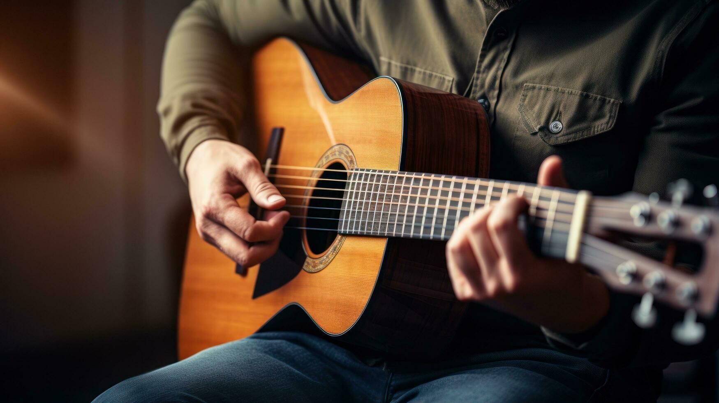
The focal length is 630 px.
[INFO] nearer of the guitar neck at (451,206) and the guitar soundhole at (326,209): guitar neck
[INFO] object width the guitar neck at (451,206) (mm): 56
[INFO] the pocket flap at (565,113) camera distance (mm): 647
[INFO] depth to the guitar body at (349,265) (mm): 651
[INFO] the guitar soundhole at (326,209) len (mm): 110
[INFO] the pocket flap at (565,113) estimated length (mm): 101
